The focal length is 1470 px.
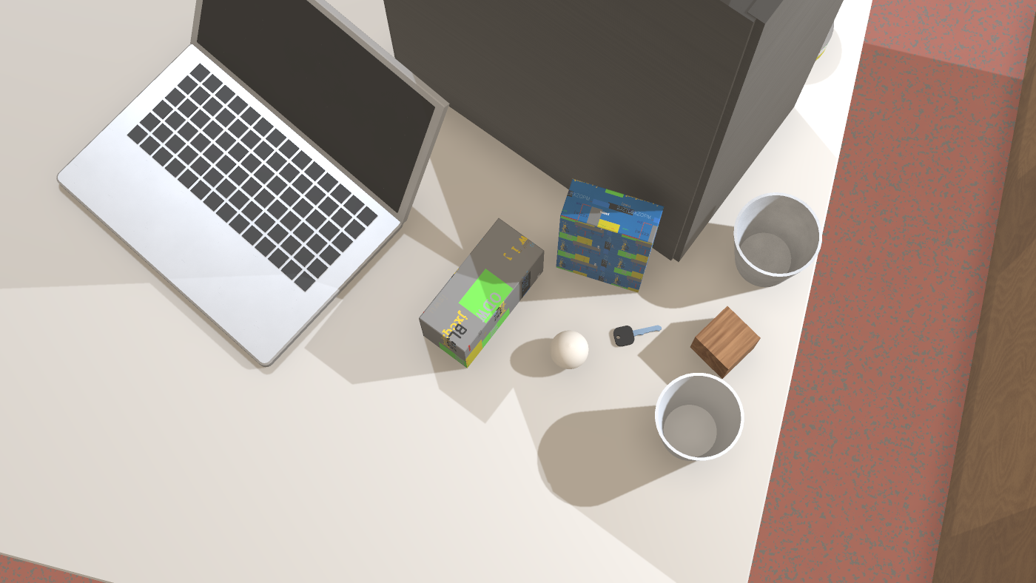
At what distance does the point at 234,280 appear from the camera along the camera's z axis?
1532 mm

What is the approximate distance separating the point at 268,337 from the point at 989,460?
982 millimetres

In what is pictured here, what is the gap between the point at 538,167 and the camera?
157.4 cm

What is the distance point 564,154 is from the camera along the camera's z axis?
1481 mm

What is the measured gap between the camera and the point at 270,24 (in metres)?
1.493

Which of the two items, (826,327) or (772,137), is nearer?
(772,137)

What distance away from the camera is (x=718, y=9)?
3.336 feet

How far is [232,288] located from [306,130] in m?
0.185

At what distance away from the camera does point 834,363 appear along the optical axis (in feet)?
7.054

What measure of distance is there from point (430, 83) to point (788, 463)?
0.862m

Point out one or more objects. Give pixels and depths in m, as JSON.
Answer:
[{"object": "cube", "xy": [724, 342], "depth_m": 1.478}]

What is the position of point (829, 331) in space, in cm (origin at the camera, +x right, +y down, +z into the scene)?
(45.8, 5.8, 216.3)

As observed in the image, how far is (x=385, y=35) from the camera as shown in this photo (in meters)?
1.618

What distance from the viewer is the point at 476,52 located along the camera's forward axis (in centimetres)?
139.8

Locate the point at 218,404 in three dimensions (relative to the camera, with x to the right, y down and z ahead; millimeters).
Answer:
(-307, 116, 1509)

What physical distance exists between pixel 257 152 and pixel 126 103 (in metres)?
0.160

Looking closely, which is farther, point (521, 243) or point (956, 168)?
point (956, 168)

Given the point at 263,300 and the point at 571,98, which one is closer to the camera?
the point at 571,98
